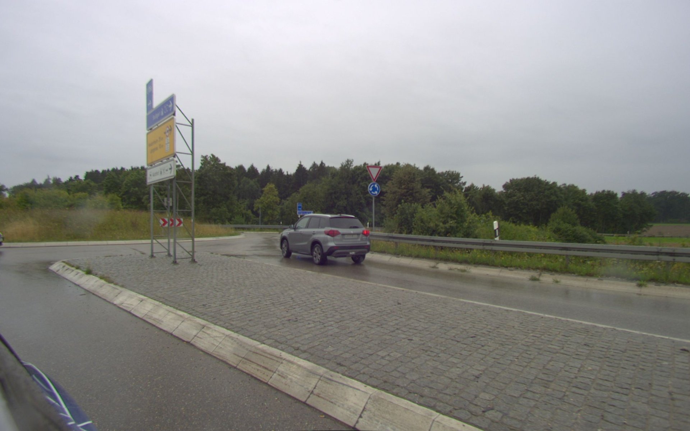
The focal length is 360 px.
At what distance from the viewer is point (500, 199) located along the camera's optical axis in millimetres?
77368

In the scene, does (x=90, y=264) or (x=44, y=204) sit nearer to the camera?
(x=90, y=264)

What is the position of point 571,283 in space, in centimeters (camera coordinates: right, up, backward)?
(556, -161, -857)

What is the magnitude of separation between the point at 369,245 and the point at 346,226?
1.02 m

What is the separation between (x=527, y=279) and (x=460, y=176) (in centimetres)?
6544

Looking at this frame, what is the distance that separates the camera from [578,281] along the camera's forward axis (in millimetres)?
8411

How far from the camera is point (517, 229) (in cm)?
1384

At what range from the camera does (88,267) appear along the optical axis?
8.56 metres

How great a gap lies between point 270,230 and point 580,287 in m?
45.6

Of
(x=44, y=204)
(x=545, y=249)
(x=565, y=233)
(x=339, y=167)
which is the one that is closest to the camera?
(x=545, y=249)

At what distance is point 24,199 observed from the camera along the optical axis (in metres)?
23.4

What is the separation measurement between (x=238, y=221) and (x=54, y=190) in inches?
1098

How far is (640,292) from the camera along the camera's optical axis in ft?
25.8

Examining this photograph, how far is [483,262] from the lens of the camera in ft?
35.7

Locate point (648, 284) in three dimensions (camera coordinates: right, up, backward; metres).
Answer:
(6.52, -1.44, -7.56)

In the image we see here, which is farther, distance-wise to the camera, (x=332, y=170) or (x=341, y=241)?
(x=332, y=170)

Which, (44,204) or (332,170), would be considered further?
(332,170)

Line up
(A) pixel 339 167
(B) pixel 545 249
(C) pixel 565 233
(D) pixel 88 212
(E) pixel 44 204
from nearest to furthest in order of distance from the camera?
1. (B) pixel 545 249
2. (D) pixel 88 212
3. (E) pixel 44 204
4. (C) pixel 565 233
5. (A) pixel 339 167

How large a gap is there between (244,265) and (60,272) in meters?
4.53

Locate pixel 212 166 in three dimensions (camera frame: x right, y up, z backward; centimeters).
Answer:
(-1933, 698, -5434)

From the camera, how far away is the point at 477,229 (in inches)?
645

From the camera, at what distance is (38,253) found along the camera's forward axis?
42.2ft

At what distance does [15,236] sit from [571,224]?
197ft
